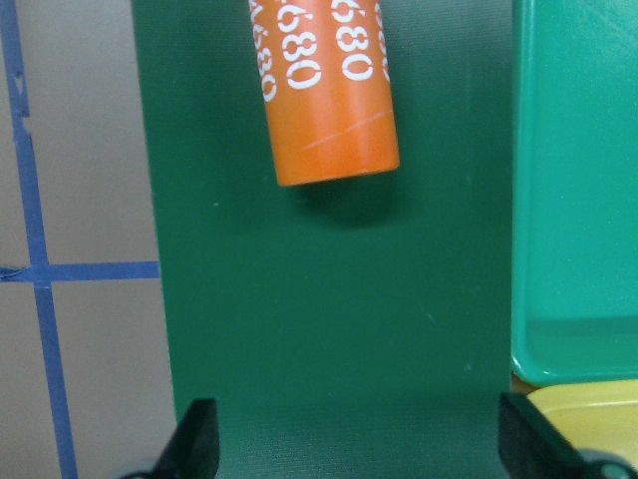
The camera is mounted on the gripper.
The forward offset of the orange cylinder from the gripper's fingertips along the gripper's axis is 5 millimetres.
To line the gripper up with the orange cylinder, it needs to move 11 millimetres to the left.
